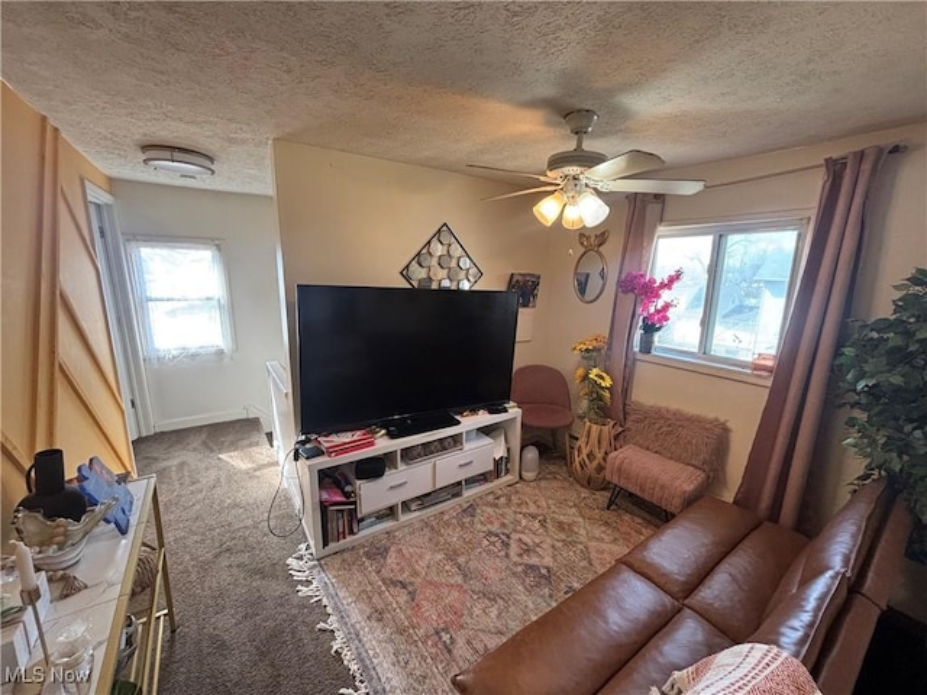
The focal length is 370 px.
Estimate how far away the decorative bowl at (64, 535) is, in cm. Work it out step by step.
Edges: (13, 517), (116, 505)
True size ≈ 29.0 cm
Apparent size = √((116 − 13)² + (517 − 505)²) = 104 px
Distance from the camera = focal length × true size / apparent size = 370 × 29.0 / 104 = 103.2 cm
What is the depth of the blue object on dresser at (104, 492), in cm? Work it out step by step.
Edges: (77, 467), (129, 524)
True size ≈ 25.8 cm
Apparent size = √((129 − 77)² + (524 − 467)²) = 77 px
Distance from the camera = focal length × true size / apparent size = 370 × 25.8 / 77 = 124.0 cm
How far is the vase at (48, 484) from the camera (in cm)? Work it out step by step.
Edges: (52, 448), (52, 519)
True size ≈ 20.9 cm
Apparent size = 519 − 448 = 71 px
Distance from the camera = focal length × true size / apparent size = 370 × 20.9 / 71 = 108.9 cm
